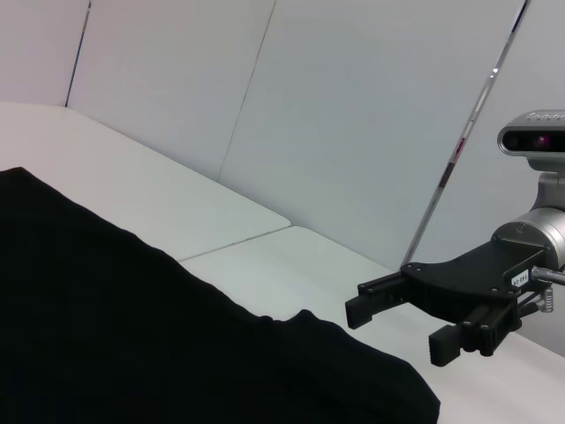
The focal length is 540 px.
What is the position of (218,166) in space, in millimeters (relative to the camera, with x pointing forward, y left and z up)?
(1018, 110, 92)

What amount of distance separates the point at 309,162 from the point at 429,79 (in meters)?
0.237

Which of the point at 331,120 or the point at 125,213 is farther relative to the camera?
the point at 331,120

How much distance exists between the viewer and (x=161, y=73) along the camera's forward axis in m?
1.044

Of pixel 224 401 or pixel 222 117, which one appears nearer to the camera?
pixel 224 401

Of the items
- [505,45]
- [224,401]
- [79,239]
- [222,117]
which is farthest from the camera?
[222,117]

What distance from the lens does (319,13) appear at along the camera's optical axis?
35.87 inches

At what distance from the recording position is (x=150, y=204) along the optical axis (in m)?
0.788

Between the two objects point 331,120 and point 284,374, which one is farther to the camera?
point 331,120

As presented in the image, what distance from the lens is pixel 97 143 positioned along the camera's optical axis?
97.4 cm

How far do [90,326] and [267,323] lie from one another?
0.175 meters

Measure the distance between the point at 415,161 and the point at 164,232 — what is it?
16.51 inches

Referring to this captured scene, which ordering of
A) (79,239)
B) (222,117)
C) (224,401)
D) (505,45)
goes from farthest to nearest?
(222,117)
(505,45)
(79,239)
(224,401)

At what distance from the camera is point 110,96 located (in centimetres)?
109.8

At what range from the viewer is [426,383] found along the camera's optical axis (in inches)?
21.58

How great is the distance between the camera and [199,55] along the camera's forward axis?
100.8cm

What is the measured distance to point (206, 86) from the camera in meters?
1.008

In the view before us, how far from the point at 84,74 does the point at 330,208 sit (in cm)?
59.2

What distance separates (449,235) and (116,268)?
0.534 meters

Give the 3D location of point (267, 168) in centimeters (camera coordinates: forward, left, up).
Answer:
(97.7, 1.7, 8.5)

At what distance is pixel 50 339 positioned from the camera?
0.426 meters

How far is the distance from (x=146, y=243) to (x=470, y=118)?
52.1cm

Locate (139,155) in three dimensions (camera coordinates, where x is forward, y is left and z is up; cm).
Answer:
(99.7, 25.4, 11.1)
